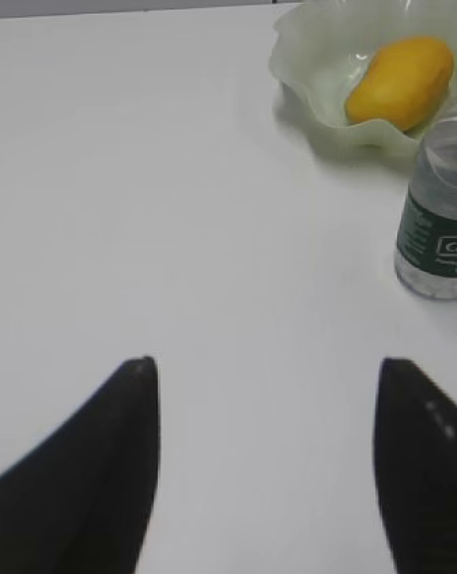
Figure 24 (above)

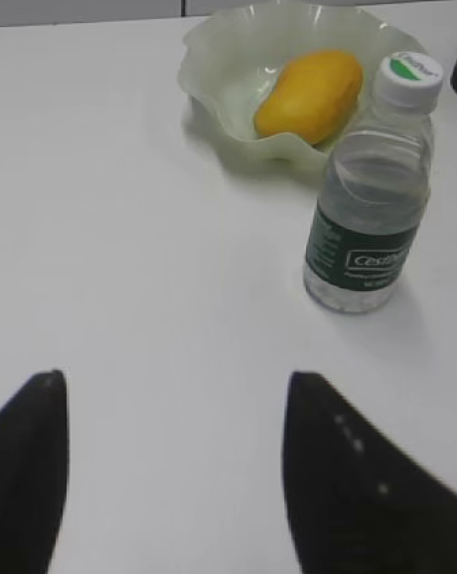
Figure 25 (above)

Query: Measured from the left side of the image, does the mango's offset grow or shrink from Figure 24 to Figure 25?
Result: Shrink
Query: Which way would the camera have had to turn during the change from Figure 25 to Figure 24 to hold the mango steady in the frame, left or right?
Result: Right
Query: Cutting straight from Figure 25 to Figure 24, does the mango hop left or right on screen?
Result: Right
